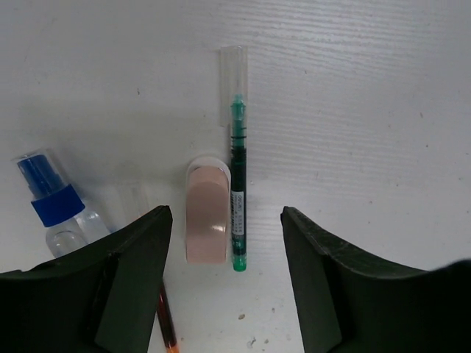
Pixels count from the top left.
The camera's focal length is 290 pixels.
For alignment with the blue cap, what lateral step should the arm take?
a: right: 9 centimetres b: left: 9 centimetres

b

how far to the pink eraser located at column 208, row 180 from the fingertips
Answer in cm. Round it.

2 centimetres

